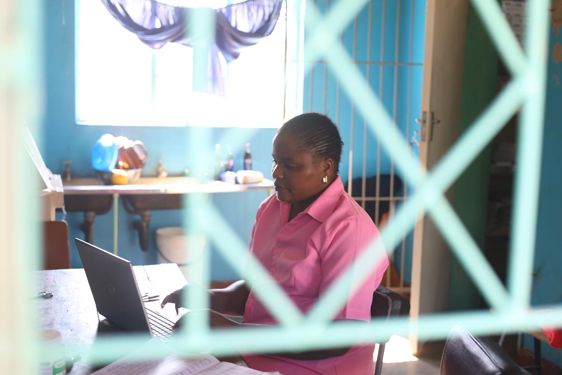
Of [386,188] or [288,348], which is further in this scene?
[386,188]

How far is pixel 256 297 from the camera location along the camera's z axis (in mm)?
1521

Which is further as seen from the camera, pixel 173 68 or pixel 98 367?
pixel 173 68

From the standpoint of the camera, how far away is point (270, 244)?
63.8 inches

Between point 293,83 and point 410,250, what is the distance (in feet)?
5.41

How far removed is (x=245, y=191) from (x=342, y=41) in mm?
1437

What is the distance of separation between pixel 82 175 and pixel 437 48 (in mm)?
2640

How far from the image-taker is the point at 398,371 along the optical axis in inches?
110

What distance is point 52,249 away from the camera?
7.48ft

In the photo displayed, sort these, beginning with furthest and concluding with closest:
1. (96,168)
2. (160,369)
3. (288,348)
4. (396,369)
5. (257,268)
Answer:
1. (96,168)
2. (396,369)
3. (257,268)
4. (288,348)
5. (160,369)

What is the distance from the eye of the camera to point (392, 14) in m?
4.47

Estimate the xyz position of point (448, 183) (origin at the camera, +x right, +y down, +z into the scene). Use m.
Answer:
(0.99, -0.02, 3.22)

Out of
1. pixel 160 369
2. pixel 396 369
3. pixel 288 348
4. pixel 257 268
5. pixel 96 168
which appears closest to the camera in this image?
pixel 160 369

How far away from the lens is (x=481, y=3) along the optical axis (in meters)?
3.05

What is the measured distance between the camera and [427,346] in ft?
10.3

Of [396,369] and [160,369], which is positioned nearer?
[160,369]

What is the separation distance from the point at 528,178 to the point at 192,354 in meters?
2.39

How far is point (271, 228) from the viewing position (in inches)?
65.3

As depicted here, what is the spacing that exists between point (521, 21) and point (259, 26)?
1.82m

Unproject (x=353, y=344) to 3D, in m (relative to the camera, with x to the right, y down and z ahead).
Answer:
(0.18, 0.38, 1.33)

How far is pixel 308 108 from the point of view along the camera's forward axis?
4.28m

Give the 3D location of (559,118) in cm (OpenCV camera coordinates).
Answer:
(143, -35, 280)

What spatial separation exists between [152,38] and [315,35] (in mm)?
1263
